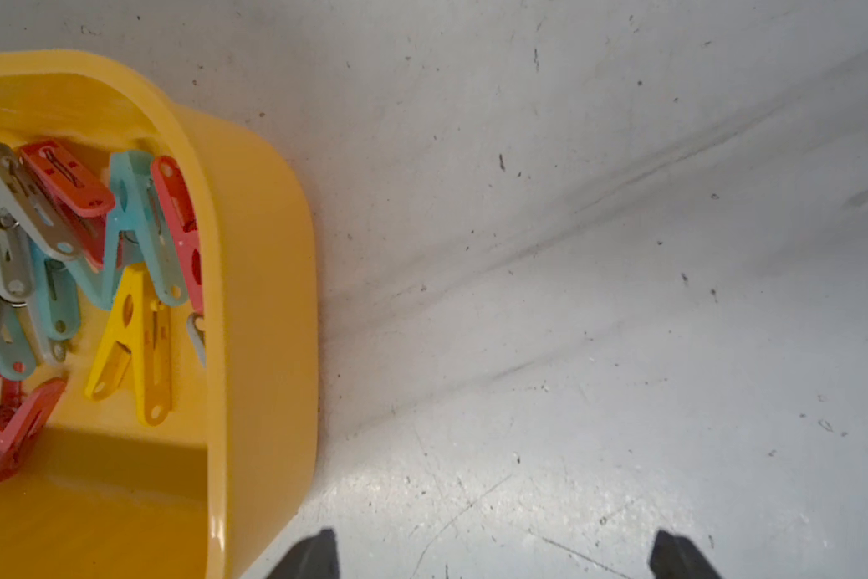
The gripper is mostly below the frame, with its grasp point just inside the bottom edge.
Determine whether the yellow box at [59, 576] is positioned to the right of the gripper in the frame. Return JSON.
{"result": false}
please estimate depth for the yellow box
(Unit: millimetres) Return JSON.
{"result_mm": 194}
